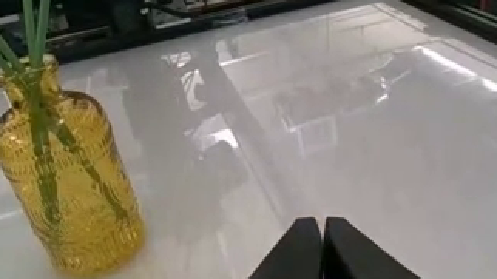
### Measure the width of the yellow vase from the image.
6.1 cm

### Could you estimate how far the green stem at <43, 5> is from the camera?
26.0 cm

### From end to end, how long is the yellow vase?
12.5 cm

